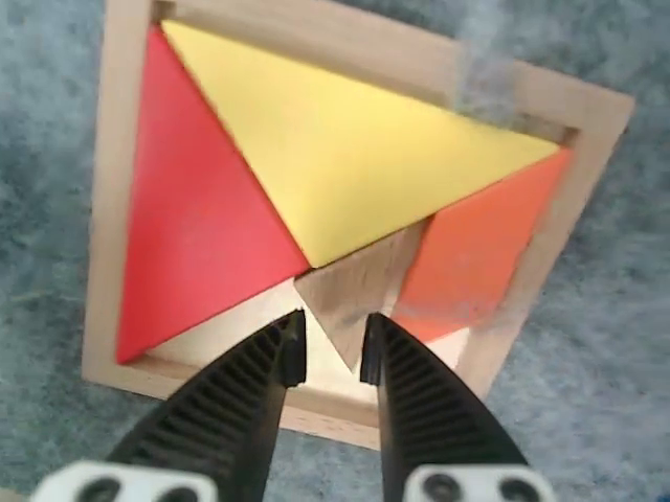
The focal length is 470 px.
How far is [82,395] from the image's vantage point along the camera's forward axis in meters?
0.158

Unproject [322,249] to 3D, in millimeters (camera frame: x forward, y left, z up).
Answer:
(123, 6, 1)

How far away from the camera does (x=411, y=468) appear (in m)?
0.078

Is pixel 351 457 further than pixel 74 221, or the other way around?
pixel 351 457

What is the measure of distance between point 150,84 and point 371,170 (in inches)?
2.16

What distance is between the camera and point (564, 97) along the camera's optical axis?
10.8 cm

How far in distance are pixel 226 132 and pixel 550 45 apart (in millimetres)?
79

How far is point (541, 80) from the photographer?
10.6 centimetres

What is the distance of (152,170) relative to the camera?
0.117 m

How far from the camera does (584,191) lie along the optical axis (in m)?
0.116

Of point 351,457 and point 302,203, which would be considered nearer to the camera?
point 302,203

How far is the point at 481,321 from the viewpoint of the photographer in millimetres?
133

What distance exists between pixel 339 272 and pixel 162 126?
56 mm

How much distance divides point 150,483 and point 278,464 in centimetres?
10.5

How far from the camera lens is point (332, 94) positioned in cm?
10.9

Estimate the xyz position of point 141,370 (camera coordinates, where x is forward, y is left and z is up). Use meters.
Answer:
(0.142, 0.061, -0.036)

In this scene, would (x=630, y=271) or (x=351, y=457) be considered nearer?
(x=630, y=271)
